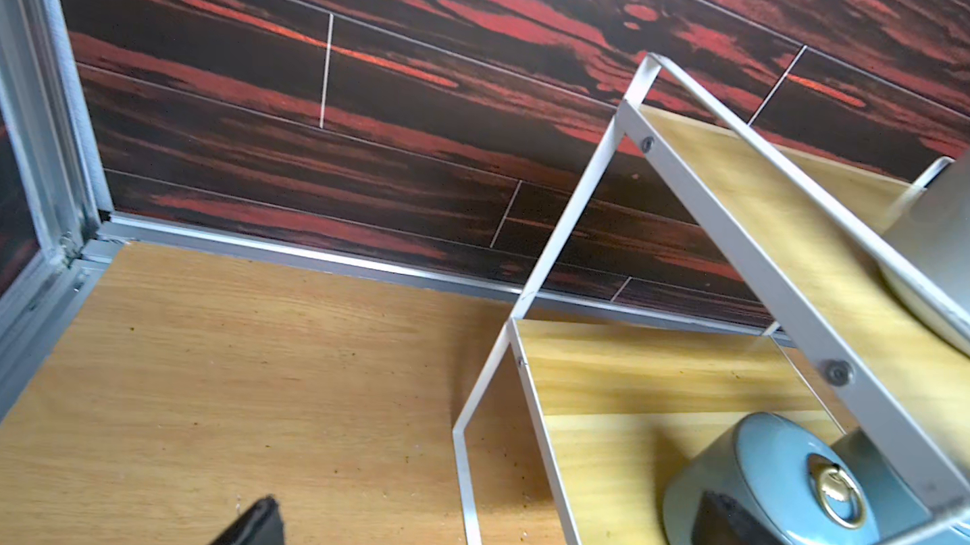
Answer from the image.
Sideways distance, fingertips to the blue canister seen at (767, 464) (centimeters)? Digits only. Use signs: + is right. 13.8
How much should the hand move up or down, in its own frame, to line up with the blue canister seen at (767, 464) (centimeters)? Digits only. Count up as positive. -9.6
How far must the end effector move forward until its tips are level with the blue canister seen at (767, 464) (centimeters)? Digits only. 9.4
